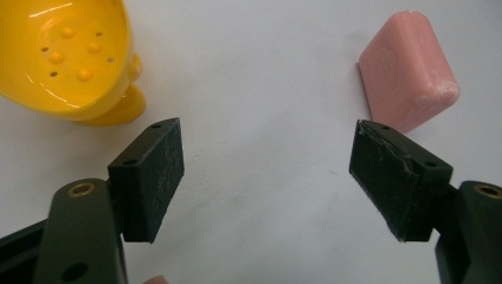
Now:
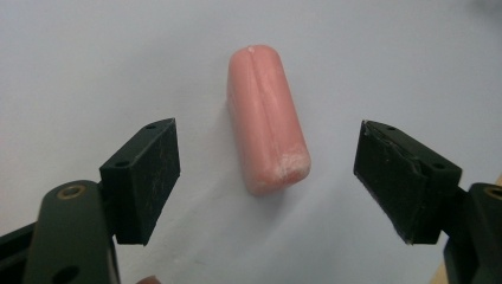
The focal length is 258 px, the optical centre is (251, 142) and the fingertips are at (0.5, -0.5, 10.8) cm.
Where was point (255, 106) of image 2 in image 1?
[415, 46]
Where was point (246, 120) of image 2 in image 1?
[407, 55]
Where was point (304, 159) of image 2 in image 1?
[457, 87]
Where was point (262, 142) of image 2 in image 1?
[423, 68]
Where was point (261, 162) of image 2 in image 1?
[423, 80]
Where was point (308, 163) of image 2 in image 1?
[458, 91]
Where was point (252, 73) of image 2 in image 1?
[411, 27]
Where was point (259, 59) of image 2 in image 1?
[417, 19]
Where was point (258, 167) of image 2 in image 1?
[420, 83]
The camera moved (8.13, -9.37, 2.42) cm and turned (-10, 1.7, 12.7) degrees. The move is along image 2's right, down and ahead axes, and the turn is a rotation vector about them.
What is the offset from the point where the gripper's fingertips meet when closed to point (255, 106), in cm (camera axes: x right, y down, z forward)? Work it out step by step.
Same point in image 1: (415, 46)
Lens distortion: small
Corrected for the turn = (415, 46) rotated by (10, -1.7, -12.7) degrees = (388, -44)
Shift in y = -44 - 106 = -150 px
Pixels from centre = -44 - 142 = -186 px
Depth = (focal length * move down - pixels from centre * move ahead) / shift = (258 * (-9.37) - (-186) * 2.42) / (-150) = (-2417.46 - (-450.12)) / (-150) = -1967.34 / (-150) = 13.1 cm
Right of the camera = (x - centre x) * depth / focal length = (255 - 251) * 13.1 / 258 = 0.2 cm
Down from the camera = (y - centre y) * depth / focal length = (106 - 142) * 13.1 / 258 = -1.8 cm
From the fingertips = (right, down, depth) - fingertips = (0.2, -1.8, 13.1) - (0.5, -0.5, 10.8) = (-0.3, -1.3, 2.3) cm
Between the fingers? no
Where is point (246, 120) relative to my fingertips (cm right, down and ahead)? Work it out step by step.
Same point in image 1: (407, 55)
Lens distortion: small
Corrected for the turn = (407, 55) rotated by (10, -1.7, -12.7) degrees = (381, -32)
Shift in y = -32 - 120 = -152 px
Pixels from centre = -32 - 142 = -174 px
Depth = (focal length * move down - pixels from centre * move ahead) / shift = (258 * (-9.37) - (-174) * 2.42) / (-152) = (-2417.46 - (-421.08)) / (-152) = -1996.38 / (-152) = 13.1 cm
Right of the camera = (x - centre x) * depth / focal length = (246 - 251) * 13.1 / 258 = -0.3 cm
Down from the camera = (y - centre y) * depth / focal length = (120 - 142) * 13.1 / 258 = -1.1 cm
From the fingertips = (right, down, depth) - fingertips = (-0.3, -1.1, 13.1) - (0.5, -0.5, 10.8) = (-0.8, -0.6, 2.3) cm
Between the fingers? no
